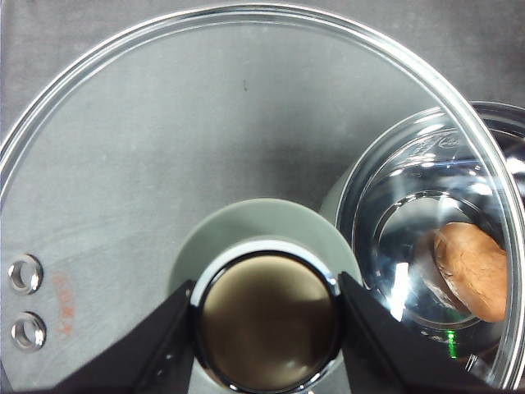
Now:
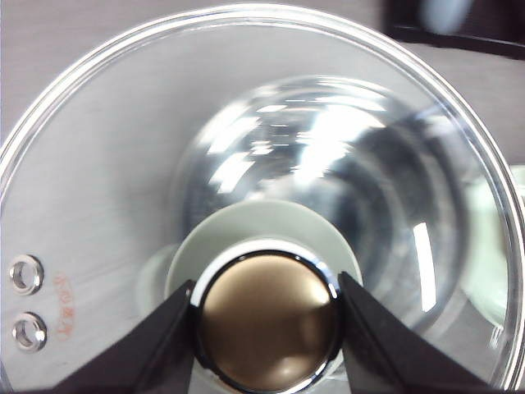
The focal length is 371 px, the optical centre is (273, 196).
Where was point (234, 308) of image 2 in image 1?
moved
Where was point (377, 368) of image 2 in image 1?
on the gripper
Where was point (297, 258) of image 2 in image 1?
moved
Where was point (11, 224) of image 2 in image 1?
[158, 175]
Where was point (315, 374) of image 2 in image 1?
moved
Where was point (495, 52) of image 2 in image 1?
out of view
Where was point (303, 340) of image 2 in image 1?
moved
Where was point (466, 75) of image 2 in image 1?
out of view
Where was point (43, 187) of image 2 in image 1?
[193, 149]
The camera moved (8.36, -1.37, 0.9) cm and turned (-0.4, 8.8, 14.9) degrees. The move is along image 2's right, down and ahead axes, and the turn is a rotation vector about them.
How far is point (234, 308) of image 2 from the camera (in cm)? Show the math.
Same point in image 1: it moved, so can't triangulate
Depth ≈ 10.2 cm
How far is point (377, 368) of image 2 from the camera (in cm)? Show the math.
Same point in image 1: it moves with the camera, so can't triangulate
Depth ≈ 8.3 cm
